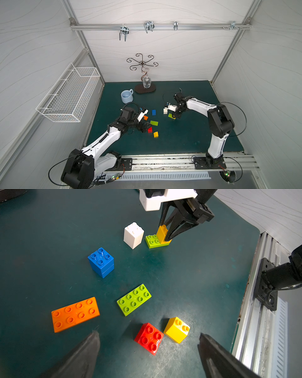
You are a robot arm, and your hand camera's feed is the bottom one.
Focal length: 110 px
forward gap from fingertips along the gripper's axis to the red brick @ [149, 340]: 4.2 centimetres
